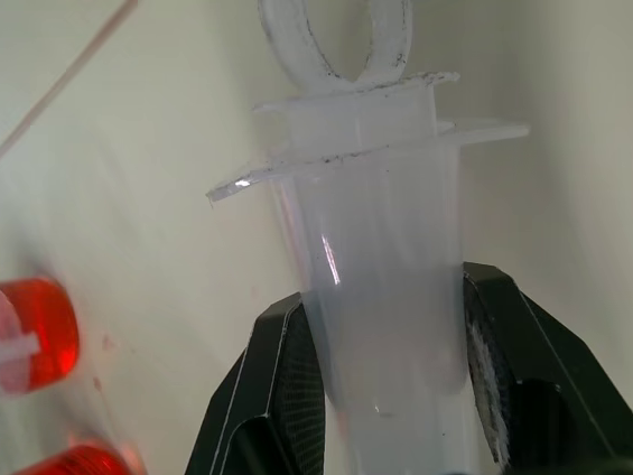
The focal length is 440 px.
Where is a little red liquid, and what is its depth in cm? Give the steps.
Position in the image: (57, 352)
Endpoints: (28, 280), (60, 379)
Apparent span = sqrt((60 - 28)^2 + (379 - 280)^2) = 104 px
Physical span ≈ 5.8 cm
Distance from the camera = focal length * physical span / apparent span = 440 * 5.8 / 104 = 24.5 cm
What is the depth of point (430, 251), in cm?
8.0
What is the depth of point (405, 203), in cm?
7.7
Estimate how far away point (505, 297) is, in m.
0.075
